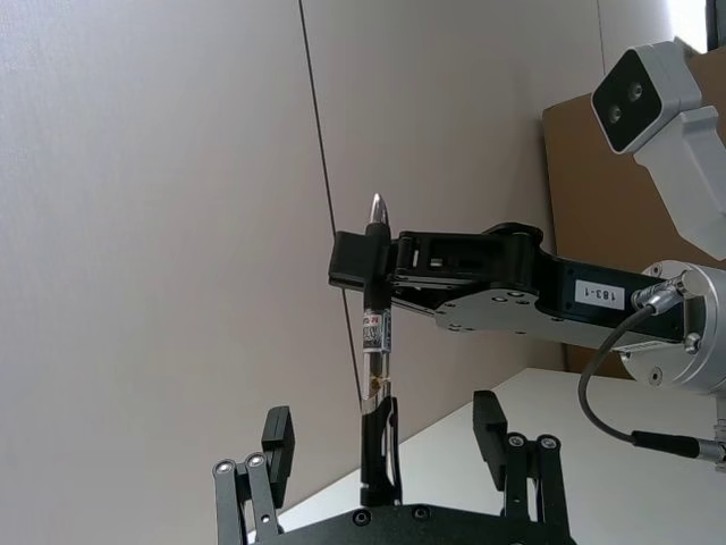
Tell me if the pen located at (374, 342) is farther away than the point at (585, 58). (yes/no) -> No
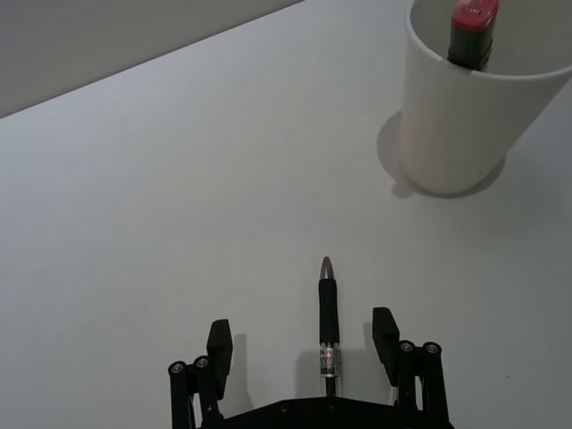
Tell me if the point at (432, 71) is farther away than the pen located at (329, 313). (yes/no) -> No
